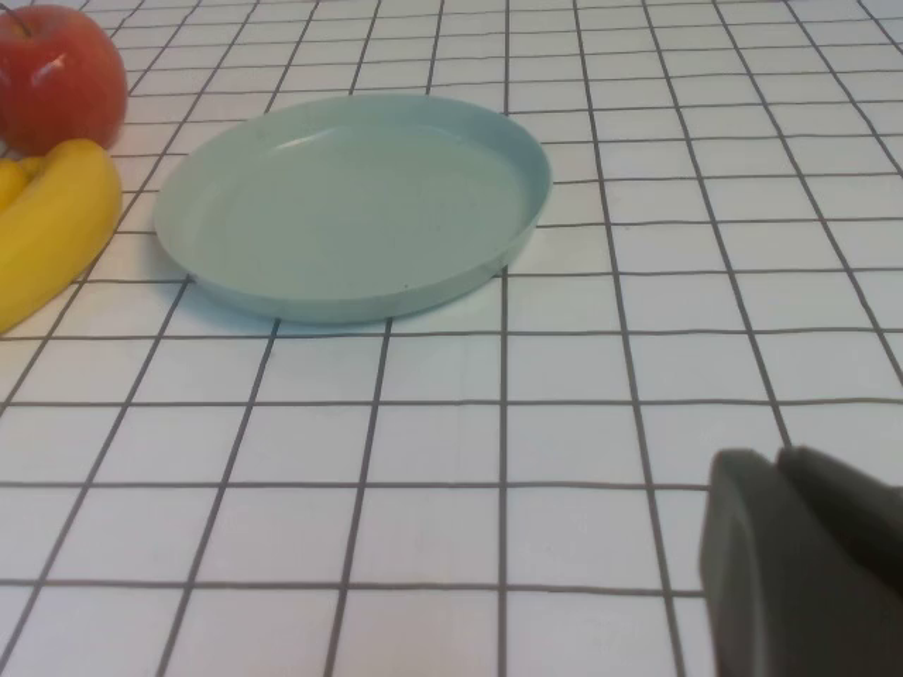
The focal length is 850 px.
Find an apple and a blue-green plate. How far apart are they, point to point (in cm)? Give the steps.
Apple: pixel (64, 90), depth ≈ 42.5 cm
Blue-green plate: pixel (349, 208), depth ≈ 42.0 cm
Offset across the image ≈ 15.2 cm
Depth offset = 42.5 - 42.0 = 0.5 cm
Distance = sqrt(offset across the image^2 + depth offset^2) = sqrt(15.2^2 + 0.5^2) = 15.2 cm
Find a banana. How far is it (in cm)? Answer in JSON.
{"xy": [58, 224], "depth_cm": 37.1}
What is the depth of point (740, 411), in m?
0.308
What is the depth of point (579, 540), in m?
0.268
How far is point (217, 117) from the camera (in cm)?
50.9
